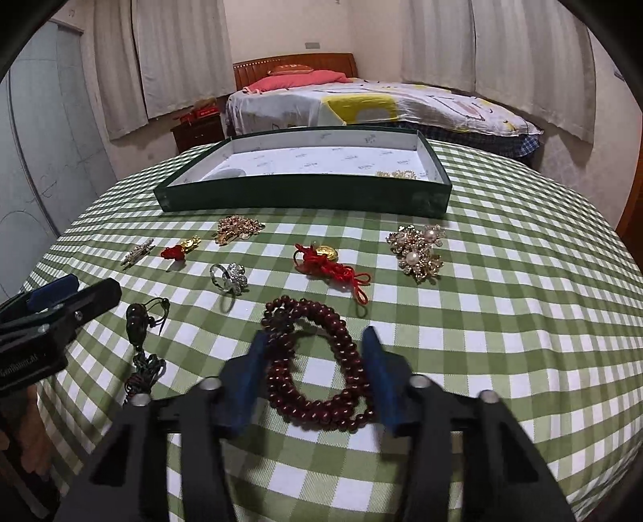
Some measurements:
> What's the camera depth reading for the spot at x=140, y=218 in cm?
27.7 cm
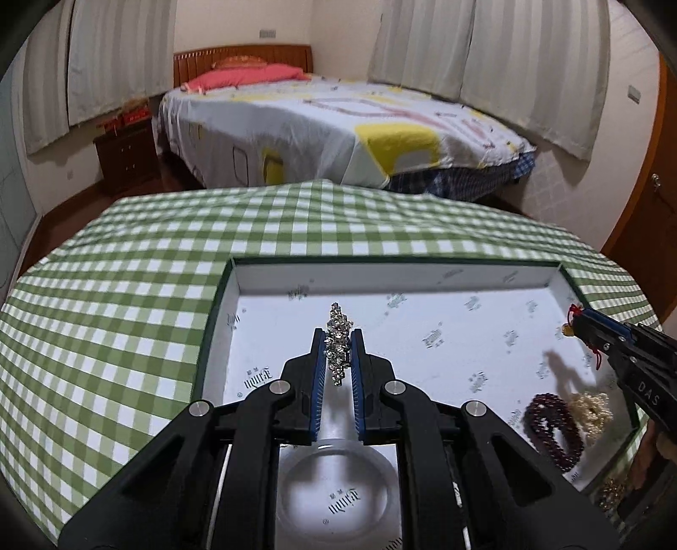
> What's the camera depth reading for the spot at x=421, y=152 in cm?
43.2 cm
